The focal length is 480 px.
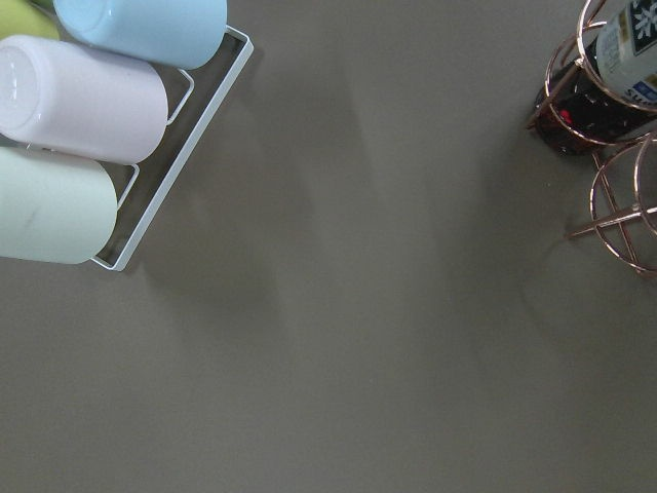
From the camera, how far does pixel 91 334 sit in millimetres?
405

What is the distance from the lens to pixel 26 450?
1.313 feet

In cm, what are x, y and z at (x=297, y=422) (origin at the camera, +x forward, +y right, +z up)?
(37.4, -2.5, -13.6)

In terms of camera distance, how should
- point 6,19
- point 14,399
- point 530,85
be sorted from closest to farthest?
1. point 6,19
2. point 530,85
3. point 14,399

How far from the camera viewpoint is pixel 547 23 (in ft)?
1.268

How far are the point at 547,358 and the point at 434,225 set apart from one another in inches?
5.12

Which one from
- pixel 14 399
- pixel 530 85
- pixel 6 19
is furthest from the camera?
pixel 14 399

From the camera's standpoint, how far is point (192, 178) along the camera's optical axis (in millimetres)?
412

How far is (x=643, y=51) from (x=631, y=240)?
0.173 m

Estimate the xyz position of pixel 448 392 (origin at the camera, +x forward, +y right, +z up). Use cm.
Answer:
(36.2, 9.0, -10.9)

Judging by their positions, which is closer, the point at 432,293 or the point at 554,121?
the point at 554,121

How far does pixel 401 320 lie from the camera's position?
0.373 meters

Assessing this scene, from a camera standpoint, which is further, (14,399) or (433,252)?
(14,399)

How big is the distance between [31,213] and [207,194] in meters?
0.155

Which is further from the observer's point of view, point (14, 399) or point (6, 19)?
point (14, 399)

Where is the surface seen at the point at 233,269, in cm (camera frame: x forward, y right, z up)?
(39.6, -7.9, -1.7)

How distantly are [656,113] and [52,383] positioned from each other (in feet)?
1.573

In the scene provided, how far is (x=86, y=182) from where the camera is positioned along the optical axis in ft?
0.998

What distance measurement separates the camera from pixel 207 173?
0.410 meters

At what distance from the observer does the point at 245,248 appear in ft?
1.304

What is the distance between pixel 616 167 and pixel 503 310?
0.140 m

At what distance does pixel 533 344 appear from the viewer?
0.358 m

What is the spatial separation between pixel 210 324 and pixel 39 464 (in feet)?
0.615
